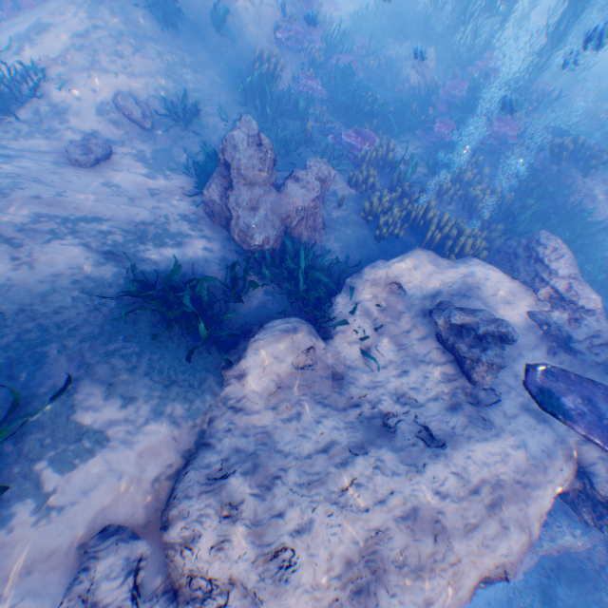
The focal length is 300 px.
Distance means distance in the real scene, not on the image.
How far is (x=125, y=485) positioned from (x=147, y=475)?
255 millimetres

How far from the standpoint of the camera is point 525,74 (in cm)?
1237

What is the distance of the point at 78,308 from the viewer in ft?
15.4

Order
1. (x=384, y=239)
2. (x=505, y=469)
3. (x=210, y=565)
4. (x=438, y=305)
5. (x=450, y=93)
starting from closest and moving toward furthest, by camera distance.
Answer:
(x=210, y=565) < (x=505, y=469) < (x=438, y=305) < (x=384, y=239) < (x=450, y=93)

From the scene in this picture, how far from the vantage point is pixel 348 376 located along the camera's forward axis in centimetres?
562

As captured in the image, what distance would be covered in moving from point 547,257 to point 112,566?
924cm

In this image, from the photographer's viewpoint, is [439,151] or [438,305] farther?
[439,151]

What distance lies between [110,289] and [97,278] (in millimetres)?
289

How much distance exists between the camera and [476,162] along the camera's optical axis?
34.4 ft

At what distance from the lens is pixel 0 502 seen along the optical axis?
324cm

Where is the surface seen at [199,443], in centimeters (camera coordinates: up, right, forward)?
(-204, -154, 445)

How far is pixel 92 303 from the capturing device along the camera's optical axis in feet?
15.9

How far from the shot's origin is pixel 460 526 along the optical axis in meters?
4.18

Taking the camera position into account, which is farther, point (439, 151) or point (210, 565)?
point (439, 151)

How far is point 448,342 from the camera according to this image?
550cm

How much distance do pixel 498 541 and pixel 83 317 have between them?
6.91 meters

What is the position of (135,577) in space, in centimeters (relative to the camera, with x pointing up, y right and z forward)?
(-314, -194, 349)

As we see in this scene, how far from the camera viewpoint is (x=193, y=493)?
3.88 m

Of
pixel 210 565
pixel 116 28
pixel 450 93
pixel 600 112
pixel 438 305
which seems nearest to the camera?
pixel 210 565

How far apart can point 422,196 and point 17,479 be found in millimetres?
9721

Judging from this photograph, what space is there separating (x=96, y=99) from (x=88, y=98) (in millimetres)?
196

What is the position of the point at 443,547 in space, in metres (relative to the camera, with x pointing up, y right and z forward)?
(-3.25, 1.86, 4.05)

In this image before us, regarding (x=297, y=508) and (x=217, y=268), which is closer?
(x=297, y=508)
